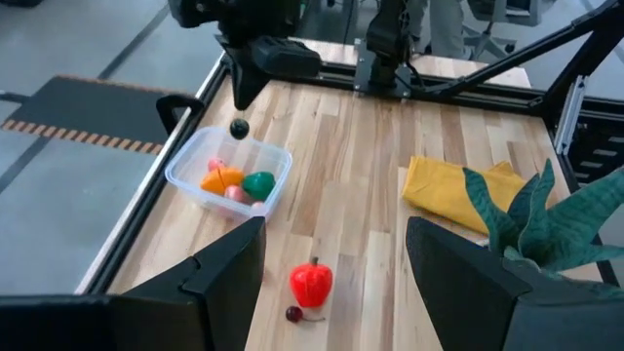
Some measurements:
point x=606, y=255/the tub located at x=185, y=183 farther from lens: The tub located at x=185, y=183
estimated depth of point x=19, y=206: 1.550 meters
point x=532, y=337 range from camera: 0.055 meters
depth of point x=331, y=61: 0.765 meters
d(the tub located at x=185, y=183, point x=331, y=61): 0.472 meters
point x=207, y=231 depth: 0.504 meters
